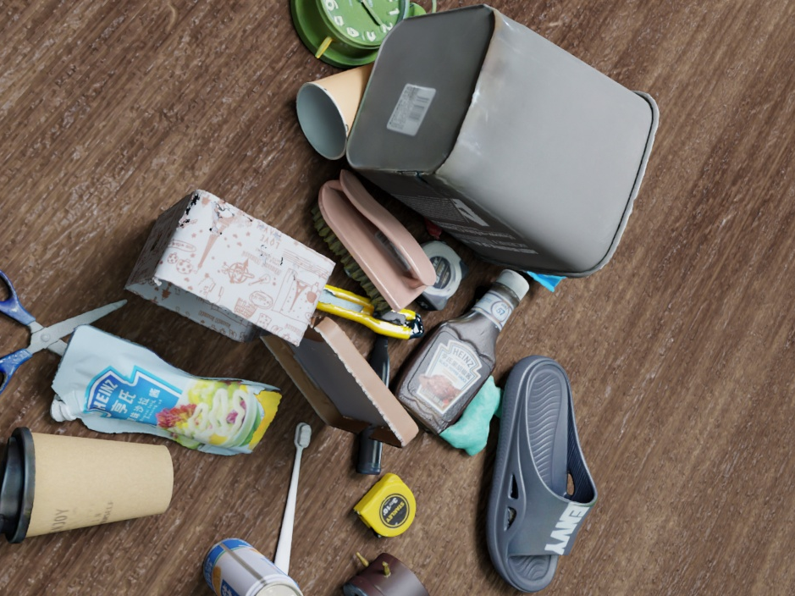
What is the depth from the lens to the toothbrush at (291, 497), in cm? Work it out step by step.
Edges: (305, 423), (280, 569)
Actual span across the view ≈ 14.8 cm
Span in the image = sqrt((305 - 280)^2 + (569 - 423)^2) = 148 px
Focal length ≈ 780 px
Depth = focal length * actual span / span in the image = 780 * 14.8 / 148 = 78.0 cm
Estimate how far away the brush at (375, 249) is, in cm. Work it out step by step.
Edges: (324, 183), (415, 299)
Actual span across the view ≈ 14.7 cm
Span in the image = sqrt((415 - 324)^2 + (299 - 183)^2) = 147 px
Depth = focal length * actual span / span in the image = 780 * 14.7 / 147 = 78.0 cm
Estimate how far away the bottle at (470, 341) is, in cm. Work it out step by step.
Edges: (517, 272), (414, 417)
Actual span across the view ≈ 19.2 cm
Span in the image = sqrt((517 - 414)^2 + (417 - 272)^2) = 178 px
Depth = focal length * actual span / span in the image = 780 * 19.2 / 178 = 84.1 cm
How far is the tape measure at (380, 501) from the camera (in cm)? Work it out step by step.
Edges: (368, 528), (409, 487)
Actual span across the view ≈ 5.9 cm
Span in the image = sqrt((409 - 368)^2 + (528 - 487)^2) = 58 px
Depth = focal length * actual span / span in the image = 780 * 5.9 / 58 = 79.3 cm
